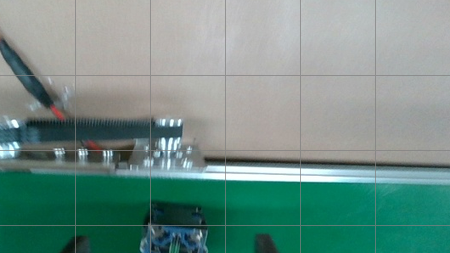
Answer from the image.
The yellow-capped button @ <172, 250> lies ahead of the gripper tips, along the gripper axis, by 9 millimeters.
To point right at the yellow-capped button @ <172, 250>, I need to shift 1 millimeter to the left and 7 millimeters down.
